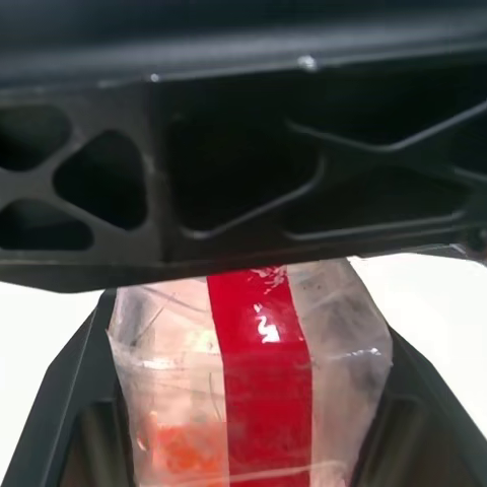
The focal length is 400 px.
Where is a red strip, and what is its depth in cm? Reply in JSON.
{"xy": [265, 352], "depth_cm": 5.7}
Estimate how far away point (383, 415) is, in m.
0.061
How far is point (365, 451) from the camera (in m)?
0.064
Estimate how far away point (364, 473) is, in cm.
6.5
